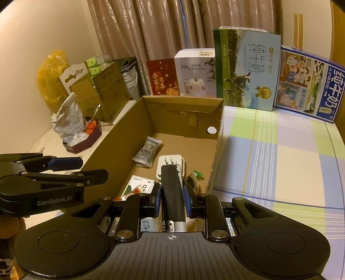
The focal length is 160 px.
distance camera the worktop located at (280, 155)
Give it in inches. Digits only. 14.0
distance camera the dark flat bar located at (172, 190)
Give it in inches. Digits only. 5.6
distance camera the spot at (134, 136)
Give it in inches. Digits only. 15.7
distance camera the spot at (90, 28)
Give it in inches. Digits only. 51.2
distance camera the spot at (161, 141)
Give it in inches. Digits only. 18.1
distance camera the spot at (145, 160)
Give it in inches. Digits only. 15.5
